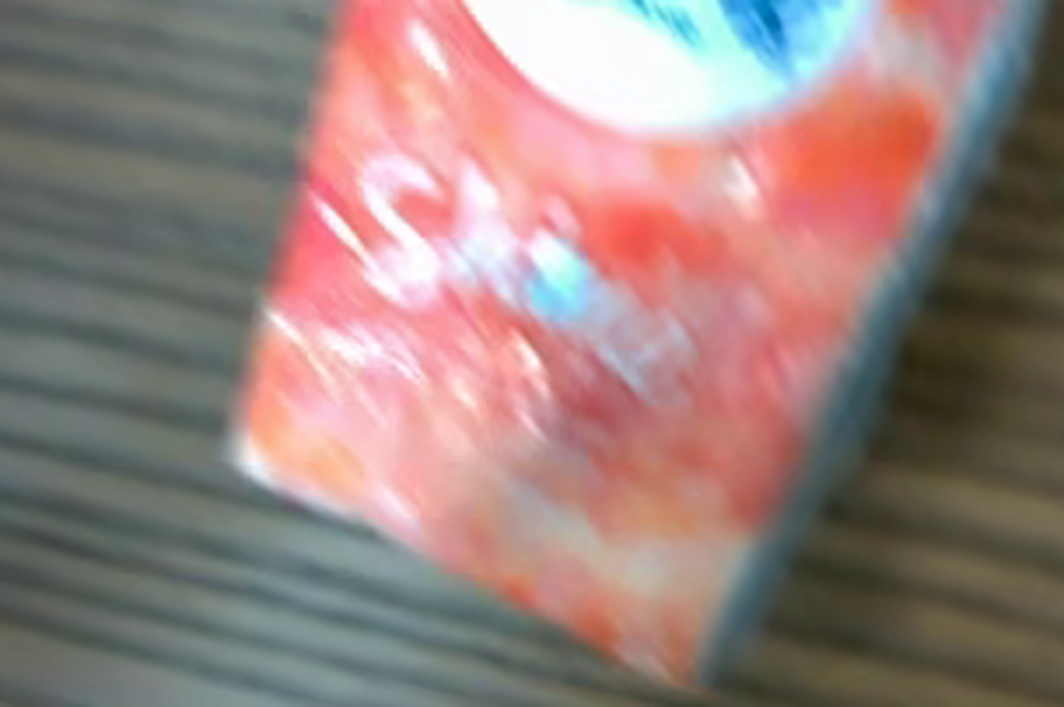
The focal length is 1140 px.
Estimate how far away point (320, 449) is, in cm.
11.0
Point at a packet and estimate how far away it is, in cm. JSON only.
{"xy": [680, 50], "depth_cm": 9.1}
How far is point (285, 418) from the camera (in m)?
0.11
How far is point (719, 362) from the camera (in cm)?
9.9
